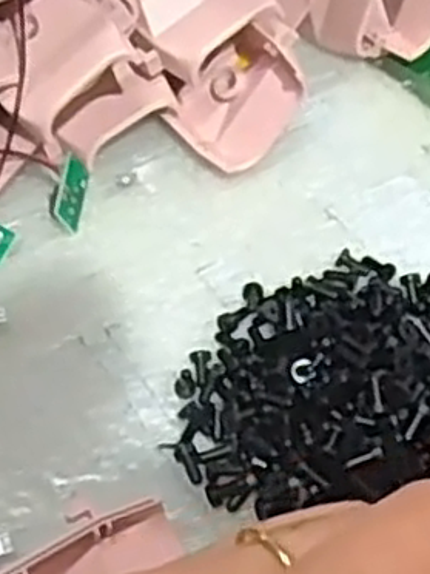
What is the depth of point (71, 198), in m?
0.389
